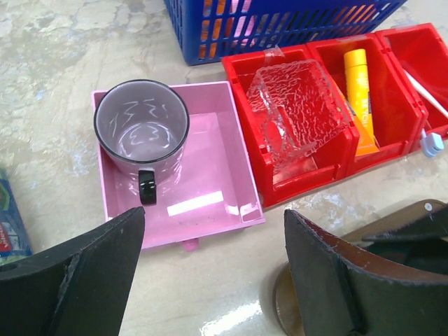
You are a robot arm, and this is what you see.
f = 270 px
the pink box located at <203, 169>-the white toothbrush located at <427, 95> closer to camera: the pink box
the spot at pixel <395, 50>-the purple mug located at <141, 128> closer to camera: the purple mug located at <141, 128>
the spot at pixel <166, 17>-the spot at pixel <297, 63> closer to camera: the spot at pixel <297, 63>
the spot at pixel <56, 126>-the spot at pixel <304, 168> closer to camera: the spot at pixel <56, 126>
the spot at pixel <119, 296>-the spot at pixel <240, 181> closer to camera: the spot at pixel <119, 296>
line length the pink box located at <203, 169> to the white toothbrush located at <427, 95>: 0.383 m
